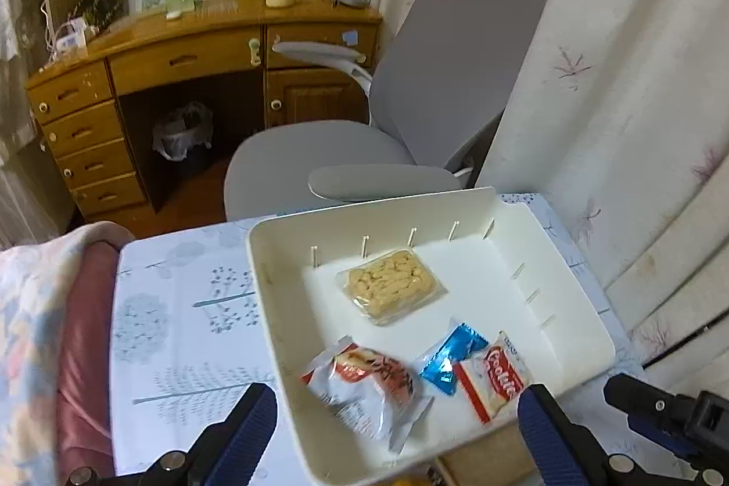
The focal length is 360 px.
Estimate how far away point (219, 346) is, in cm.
33.0
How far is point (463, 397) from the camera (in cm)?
34.6
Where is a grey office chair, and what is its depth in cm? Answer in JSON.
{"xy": [395, 133], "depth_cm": 82.7}
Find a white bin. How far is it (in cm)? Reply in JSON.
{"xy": [576, 301], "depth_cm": 35.1}
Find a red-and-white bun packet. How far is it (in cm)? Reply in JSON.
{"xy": [364, 386], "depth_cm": 28.0}
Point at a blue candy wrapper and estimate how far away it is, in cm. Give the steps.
Location: (448, 359)
Endpoints: (433, 385), (472, 329)
Size in the image = sqrt((472 - 433)^2 + (385 - 329)^2) = 68 px
Real size: about 7.1 cm
Distance from the camera = focal length * real size / size in the image = 360 * 7.1 / 68 = 37.6 cm
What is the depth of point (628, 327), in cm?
43.2
